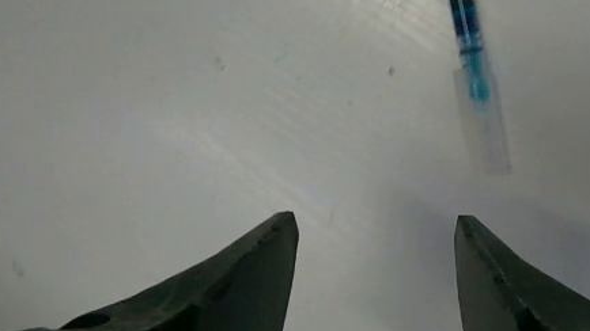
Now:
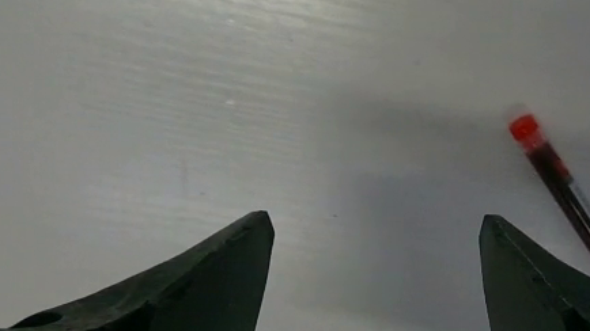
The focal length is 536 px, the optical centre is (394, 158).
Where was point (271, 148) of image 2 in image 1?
out of view
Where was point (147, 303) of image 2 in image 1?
on the gripper
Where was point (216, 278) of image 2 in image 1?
on the gripper
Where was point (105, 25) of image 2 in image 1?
[531, 124]
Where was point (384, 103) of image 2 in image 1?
out of view
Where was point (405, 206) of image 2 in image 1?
out of view
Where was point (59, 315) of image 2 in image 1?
on the gripper
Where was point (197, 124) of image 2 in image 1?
[562, 232]
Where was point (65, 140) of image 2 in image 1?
[441, 195]
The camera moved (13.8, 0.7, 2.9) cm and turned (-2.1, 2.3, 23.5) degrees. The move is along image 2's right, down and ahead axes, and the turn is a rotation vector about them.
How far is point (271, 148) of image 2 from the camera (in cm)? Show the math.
Match in image 1: out of view, so can't triangulate
Depth ≈ 19.7 cm
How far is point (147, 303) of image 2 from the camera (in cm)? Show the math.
Match in image 1: it moves with the camera, so can't triangulate
Depth ≈ 8.3 cm
